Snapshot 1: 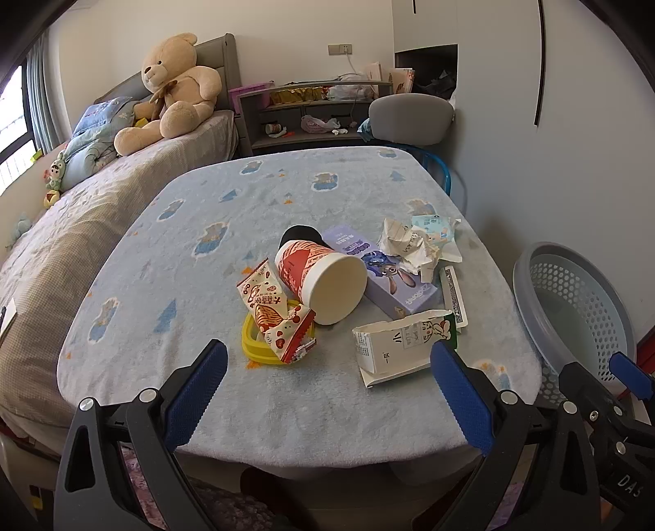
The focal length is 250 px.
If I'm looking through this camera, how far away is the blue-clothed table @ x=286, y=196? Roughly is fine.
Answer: 442 millimeters
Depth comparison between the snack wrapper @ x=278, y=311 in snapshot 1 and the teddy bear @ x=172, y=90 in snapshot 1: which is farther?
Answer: The teddy bear
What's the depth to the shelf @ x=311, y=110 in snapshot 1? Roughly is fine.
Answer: 1328 millimeters
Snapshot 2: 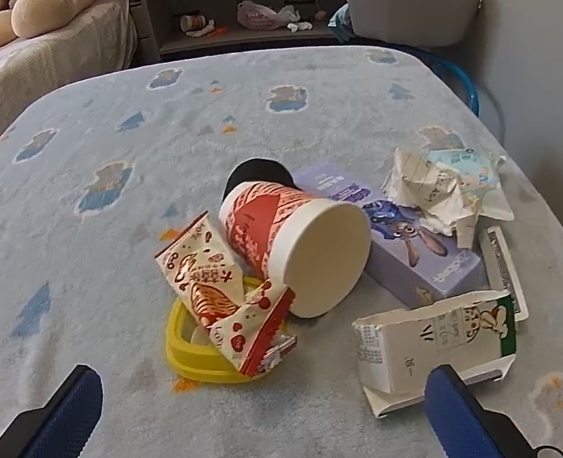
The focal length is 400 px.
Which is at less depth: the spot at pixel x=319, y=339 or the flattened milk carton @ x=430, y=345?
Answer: The flattened milk carton @ x=430, y=345
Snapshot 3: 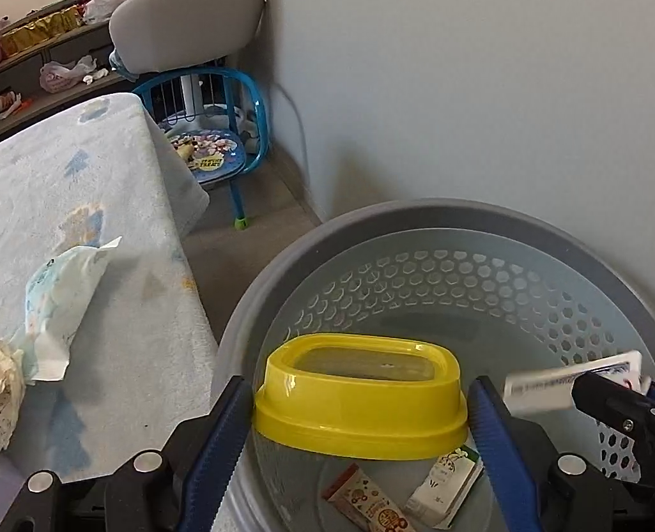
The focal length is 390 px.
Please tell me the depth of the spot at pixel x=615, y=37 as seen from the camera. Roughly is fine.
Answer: 198 millimeters
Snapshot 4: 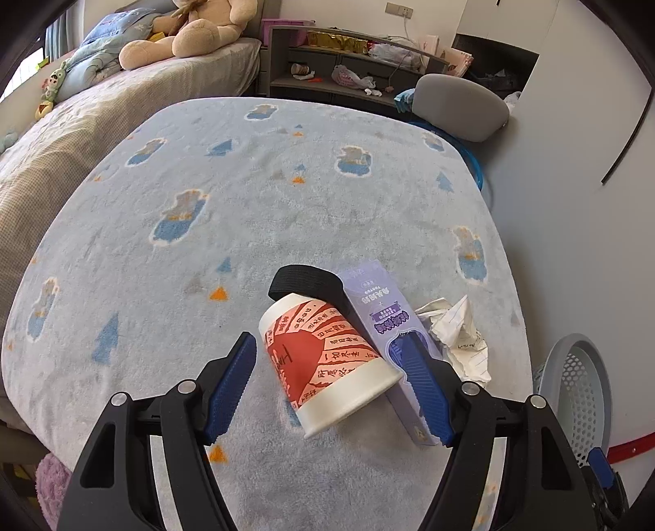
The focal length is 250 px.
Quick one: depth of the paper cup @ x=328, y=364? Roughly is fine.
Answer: 125 millimeters
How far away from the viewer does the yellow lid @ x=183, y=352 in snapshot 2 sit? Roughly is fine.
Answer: 204 millimeters
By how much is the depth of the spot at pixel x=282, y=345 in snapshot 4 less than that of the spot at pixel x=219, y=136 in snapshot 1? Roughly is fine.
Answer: 996 millimeters
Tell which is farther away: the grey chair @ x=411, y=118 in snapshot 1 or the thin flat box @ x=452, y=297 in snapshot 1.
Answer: The grey chair
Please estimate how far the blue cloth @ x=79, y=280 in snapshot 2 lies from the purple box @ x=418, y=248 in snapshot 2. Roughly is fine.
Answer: 243 millimeters
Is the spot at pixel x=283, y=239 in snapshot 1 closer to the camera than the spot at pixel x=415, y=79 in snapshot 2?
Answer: Yes
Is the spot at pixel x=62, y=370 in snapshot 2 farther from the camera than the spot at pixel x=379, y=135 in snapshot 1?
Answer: No
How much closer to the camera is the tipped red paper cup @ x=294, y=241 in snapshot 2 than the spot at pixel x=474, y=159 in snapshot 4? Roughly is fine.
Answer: 529 millimeters
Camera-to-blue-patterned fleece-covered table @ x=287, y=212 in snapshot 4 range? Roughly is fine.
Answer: 260 millimeters
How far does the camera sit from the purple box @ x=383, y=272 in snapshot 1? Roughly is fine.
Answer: 253 millimeters
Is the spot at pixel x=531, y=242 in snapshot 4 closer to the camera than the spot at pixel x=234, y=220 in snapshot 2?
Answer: No
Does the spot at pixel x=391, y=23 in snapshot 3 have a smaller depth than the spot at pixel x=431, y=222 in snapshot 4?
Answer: No
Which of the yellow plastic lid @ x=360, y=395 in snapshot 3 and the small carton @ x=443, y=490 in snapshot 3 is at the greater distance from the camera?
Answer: The small carton
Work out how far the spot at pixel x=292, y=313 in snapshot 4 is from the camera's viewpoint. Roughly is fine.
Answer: 147 millimeters
